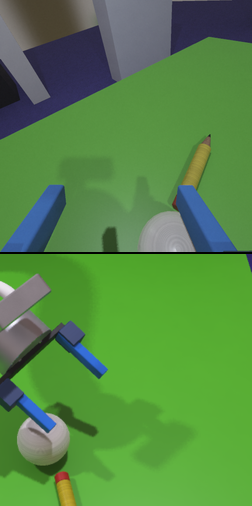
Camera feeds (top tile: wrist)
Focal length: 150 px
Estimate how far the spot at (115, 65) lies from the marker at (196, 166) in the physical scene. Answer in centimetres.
155 centimetres
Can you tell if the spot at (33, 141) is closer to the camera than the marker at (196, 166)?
No
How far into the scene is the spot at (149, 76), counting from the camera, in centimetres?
43 centimetres
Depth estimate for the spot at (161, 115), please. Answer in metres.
0.31 metres
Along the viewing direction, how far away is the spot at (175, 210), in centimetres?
19 centimetres
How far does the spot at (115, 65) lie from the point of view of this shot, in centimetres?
158 centimetres
